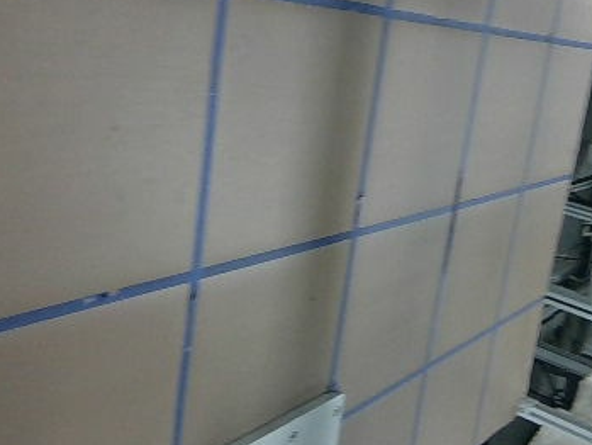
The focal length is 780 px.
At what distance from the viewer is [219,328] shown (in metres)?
0.659

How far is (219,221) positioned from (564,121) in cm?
57.5

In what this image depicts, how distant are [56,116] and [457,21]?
1.384 feet

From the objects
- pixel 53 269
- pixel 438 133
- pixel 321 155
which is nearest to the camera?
pixel 53 269

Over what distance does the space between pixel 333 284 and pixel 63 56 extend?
35.7 centimetres

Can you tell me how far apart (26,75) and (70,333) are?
0.595 ft

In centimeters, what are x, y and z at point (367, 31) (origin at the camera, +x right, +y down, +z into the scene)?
(6.1, -16.4, 66.5)

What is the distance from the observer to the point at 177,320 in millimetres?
621

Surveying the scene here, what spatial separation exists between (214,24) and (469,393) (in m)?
0.691

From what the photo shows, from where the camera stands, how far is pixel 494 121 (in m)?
0.871

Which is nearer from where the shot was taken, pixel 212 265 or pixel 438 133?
pixel 212 265

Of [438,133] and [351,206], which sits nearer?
[351,206]

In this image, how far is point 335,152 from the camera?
0.687 m

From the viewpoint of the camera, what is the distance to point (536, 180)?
999 mm

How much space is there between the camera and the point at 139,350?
605 millimetres

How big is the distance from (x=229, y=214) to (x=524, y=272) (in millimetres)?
582

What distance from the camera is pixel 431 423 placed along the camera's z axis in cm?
100.6

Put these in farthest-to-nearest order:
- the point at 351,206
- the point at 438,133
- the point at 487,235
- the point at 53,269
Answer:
1. the point at 487,235
2. the point at 438,133
3. the point at 351,206
4. the point at 53,269

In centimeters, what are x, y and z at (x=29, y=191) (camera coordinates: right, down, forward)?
(-16.1, -1.9, 49.6)

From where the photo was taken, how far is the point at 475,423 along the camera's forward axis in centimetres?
110.7

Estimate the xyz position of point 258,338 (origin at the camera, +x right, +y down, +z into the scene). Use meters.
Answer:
(-0.032, 0.102, 0.701)

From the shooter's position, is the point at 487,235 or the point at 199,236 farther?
the point at 487,235

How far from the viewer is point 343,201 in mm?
721
